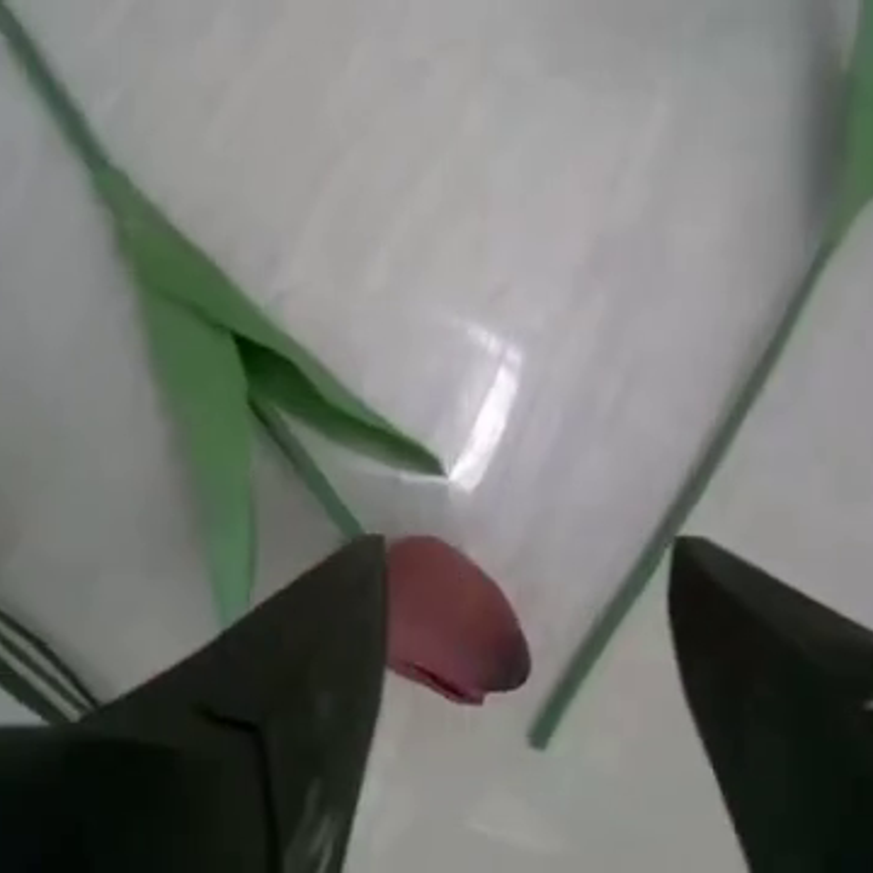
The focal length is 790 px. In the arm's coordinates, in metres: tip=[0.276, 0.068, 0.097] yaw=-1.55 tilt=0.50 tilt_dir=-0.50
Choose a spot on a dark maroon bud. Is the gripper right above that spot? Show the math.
Dark maroon bud: at (454, 622)
Going straight down, the gripper lands at: (406, 538)
Error right in the image ≈ 0.009 m
Error up in the image ≈ -0.018 m
Image right, in the arm's axes = (cos(yaw), sin(yaw)) = (cos(-1.55), sin(-1.55)) = (0.021, -1.000)
Image up, in the arm's axes = (-sin(yaw), cos(yaw)) = (1.000, 0.021)
Move = error right · image right + error up · image up = 0.009 · (0.021, -1.000) + (-0.018) · (1.000, 0.021) = (-0.018, -0.009) m
Goal = tip + move = (0.276, 0.068) + (-0.018, -0.009) = (0.258, 0.059) m
Length of the move = √((-0.018)² + (-0.009)²) = 0.02012 m
Lined up (within 0.02 m)? 0.02012 ≥ 0.02, so no
